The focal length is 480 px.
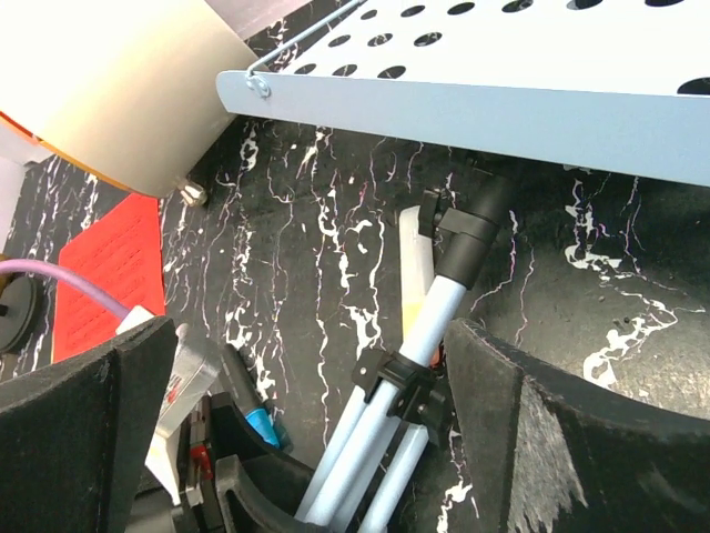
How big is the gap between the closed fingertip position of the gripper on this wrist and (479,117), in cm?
12.8

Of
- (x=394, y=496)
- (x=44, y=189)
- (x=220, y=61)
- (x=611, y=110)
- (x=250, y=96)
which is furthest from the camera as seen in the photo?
(x=44, y=189)

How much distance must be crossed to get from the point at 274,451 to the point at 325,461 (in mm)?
35

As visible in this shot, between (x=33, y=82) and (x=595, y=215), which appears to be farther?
(x=33, y=82)

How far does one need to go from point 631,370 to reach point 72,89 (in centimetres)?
42.1

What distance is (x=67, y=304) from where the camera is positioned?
0.61m

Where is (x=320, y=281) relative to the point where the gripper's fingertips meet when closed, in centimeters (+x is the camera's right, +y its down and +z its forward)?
(-1.5, -0.7, 25.1)

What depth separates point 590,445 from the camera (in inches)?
2.63

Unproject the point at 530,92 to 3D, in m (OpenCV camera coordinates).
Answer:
(0.069, -0.068, 0.193)

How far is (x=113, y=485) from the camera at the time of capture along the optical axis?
0.10m

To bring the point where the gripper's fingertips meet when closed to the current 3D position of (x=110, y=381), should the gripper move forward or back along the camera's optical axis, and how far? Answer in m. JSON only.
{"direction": "back", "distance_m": 0.045}

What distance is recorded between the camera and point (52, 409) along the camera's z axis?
0.271 ft

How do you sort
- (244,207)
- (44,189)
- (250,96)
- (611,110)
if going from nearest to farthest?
(611,110) < (250,96) < (244,207) < (44,189)

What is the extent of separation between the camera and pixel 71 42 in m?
0.34

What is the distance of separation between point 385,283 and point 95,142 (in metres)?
0.26

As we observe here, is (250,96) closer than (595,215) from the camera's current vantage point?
No

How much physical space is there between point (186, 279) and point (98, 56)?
0.734 feet

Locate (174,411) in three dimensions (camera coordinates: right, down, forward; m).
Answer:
(-0.082, 0.066, 0.214)

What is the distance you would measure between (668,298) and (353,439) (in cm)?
18.9

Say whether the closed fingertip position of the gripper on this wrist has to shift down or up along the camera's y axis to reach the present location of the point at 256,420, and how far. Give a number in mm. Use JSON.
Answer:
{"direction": "down", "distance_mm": 99}

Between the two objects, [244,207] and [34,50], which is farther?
[244,207]

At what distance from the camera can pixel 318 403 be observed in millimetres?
361

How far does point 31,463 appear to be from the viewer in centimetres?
7.6

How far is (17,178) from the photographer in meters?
0.86

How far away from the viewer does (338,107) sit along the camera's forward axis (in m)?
0.27

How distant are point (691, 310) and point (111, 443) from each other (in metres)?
0.28

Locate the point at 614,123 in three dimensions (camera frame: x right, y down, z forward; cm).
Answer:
(9.6, -5.3, 18.2)
